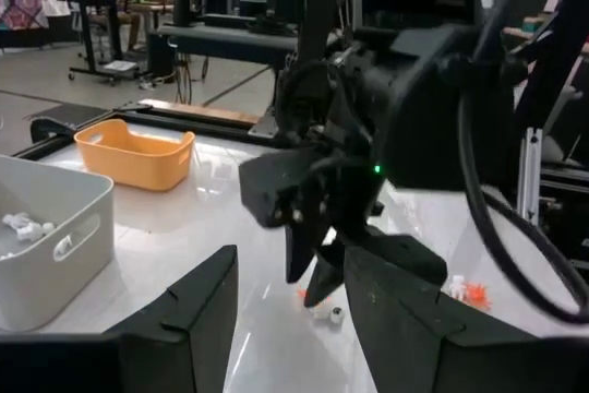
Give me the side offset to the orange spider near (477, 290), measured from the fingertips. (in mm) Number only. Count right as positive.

198

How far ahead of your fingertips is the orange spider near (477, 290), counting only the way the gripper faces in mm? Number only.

193

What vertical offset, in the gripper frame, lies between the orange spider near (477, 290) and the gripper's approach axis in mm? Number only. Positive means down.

143

